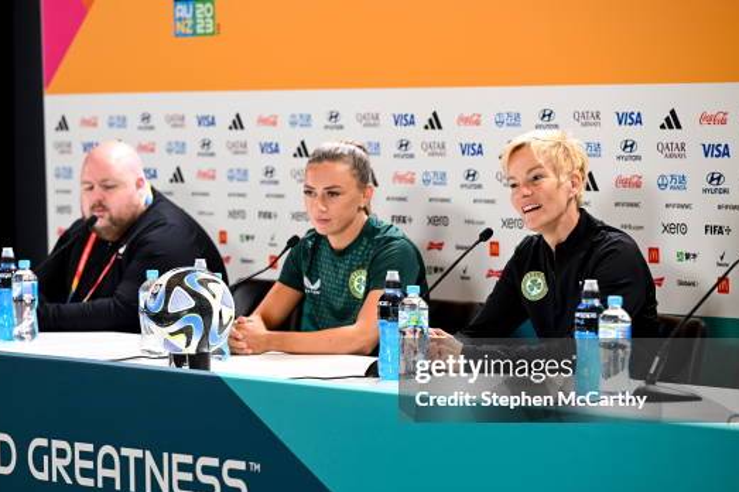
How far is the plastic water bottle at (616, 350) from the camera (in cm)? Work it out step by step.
Edges: (615, 295), (615, 393)
Physical span parallel to the image plane ≈ 23.1 cm
Span in the image = 393 − 295 = 98 px
Focal length ≈ 2730 px
Distance from the camera = focal length × physical span ÷ span in the image = 2730 × 23.1 ÷ 98 = 643.5 cm
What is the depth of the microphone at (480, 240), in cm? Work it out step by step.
Edges: (428, 292), (492, 228)
Physical span parallel to the image plane ≈ 30.9 cm
Span in the image = √((492 − 428)² + (292 − 228)²) = 91 px
Distance from the camera = focal length × physical span ÷ span in the image = 2730 × 30.9 ÷ 91 = 927.0 cm
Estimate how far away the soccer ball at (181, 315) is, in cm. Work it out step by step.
Edges: (139, 310), (234, 310)
Physical span parallel to the image plane ≈ 25.1 cm
Span in the image = 234 − 139 = 95 px
Distance from the camera = focal length × physical span ÷ span in the image = 2730 × 25.1 ÷ 95 = 721.3 cm
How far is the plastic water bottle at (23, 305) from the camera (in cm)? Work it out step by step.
Edges: (24, 259), (27, 341)
Physical span parallel to the image plane ≈ 25.9 cm
Span in the image = √((27 − 24)² + (341 − 259)²) = 82 px
Distance from the camera = focal length × physical span ÷ span in the image = 2730 × 25.9 ÷ 82 = 862.3 cm
